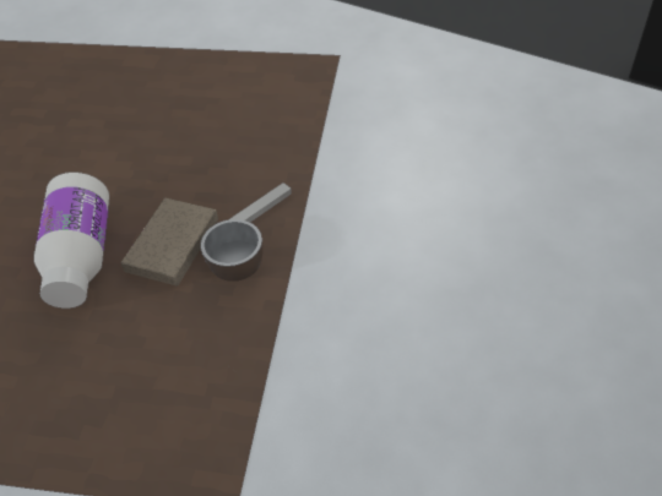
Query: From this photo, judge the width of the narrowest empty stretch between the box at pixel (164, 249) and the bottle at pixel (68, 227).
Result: 1.3 centimetres.
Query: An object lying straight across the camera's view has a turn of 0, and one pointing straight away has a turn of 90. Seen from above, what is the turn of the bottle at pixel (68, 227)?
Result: 83 degrees.
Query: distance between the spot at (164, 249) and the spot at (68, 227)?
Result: 6.9 centimetres.
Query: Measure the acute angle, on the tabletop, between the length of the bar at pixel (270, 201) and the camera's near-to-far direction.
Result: 50 degrees.
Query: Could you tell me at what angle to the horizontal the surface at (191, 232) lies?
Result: 1 degree.
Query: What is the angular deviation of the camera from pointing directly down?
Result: 40 degrees.
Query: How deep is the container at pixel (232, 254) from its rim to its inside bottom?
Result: 1.9 centimetres.
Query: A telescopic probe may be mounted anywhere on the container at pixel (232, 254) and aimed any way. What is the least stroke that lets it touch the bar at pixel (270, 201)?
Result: 0.5 centimetres.
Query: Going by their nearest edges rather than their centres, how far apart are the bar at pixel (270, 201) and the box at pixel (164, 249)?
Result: 0.8 centimetres.
